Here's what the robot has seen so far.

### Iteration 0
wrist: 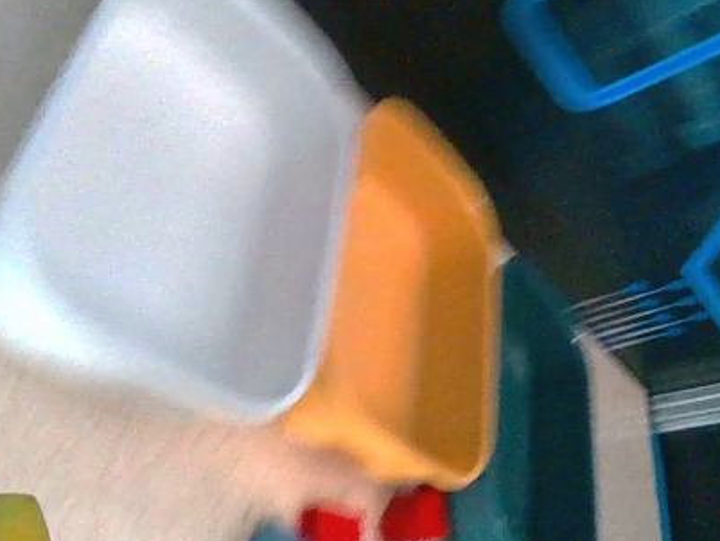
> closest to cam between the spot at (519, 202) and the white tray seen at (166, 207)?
The white tray seen at (166, 207).
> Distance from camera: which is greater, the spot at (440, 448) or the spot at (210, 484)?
The spot at (440, 448).
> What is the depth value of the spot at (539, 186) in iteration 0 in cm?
64.5cm.

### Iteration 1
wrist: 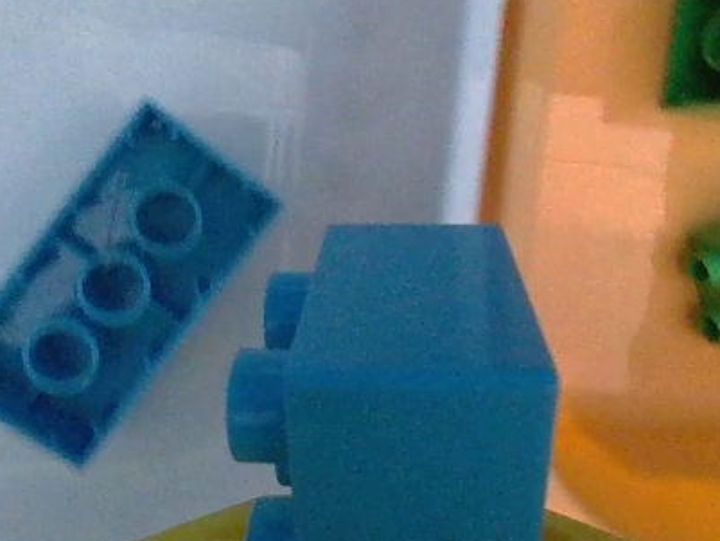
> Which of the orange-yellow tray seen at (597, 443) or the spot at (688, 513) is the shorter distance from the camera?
The spot at (688, 513).
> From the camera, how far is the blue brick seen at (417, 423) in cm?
5.3cm.
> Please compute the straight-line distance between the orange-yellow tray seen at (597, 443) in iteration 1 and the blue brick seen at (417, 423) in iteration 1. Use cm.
12.5cm.

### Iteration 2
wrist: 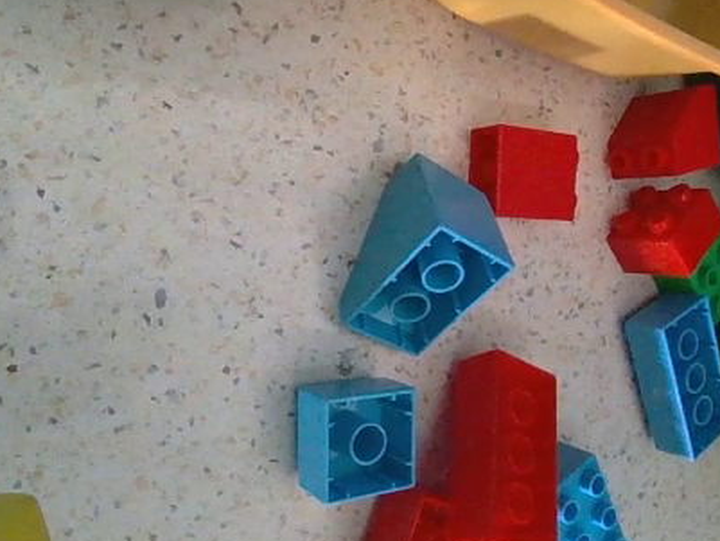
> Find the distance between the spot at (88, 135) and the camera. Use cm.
18.6cm.

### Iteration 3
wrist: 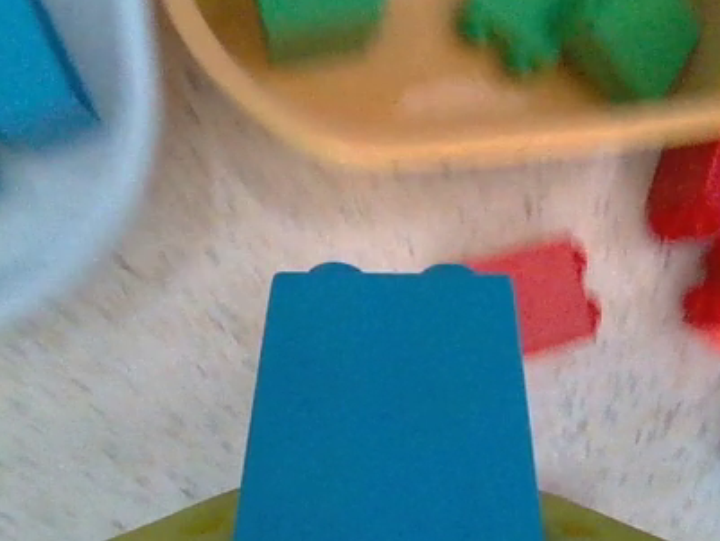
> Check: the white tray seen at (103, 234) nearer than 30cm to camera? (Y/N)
Y.
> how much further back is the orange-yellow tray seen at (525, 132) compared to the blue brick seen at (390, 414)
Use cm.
6.5cm.
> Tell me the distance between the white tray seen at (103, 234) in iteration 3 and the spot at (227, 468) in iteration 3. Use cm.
9.1cm.
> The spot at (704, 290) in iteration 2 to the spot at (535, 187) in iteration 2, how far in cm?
10.3cm.

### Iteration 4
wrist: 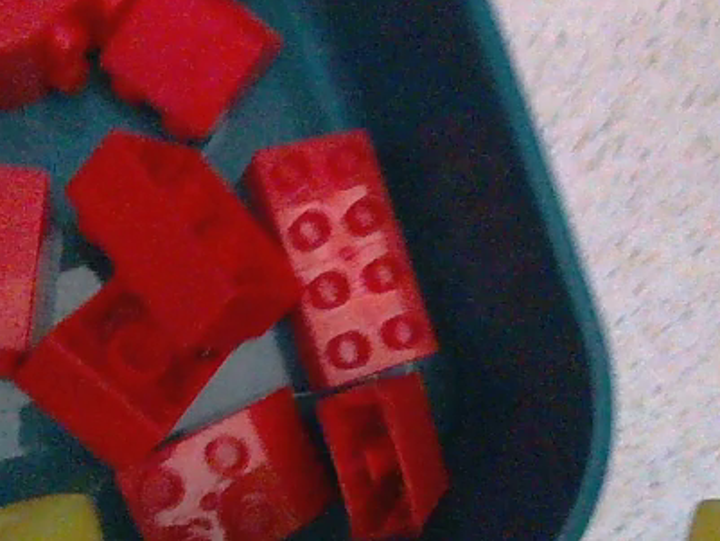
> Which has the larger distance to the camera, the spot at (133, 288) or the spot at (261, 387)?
The spot at (261, 387).
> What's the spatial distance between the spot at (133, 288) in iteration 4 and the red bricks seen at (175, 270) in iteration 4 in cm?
1.1cm.
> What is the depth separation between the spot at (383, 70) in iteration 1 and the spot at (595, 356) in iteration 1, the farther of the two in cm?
2.6cm.
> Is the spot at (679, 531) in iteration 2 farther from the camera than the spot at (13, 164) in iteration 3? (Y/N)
Y.
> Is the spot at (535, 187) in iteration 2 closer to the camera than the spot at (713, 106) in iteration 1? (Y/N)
N.
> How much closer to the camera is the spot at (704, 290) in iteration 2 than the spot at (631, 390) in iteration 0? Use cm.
61.1cm.
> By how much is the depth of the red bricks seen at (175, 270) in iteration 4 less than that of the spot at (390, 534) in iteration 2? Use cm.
7.5cm.
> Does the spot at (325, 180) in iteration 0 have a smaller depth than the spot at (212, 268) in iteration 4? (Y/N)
N.
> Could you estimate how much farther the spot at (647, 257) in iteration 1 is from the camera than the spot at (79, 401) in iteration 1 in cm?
4.2cm.
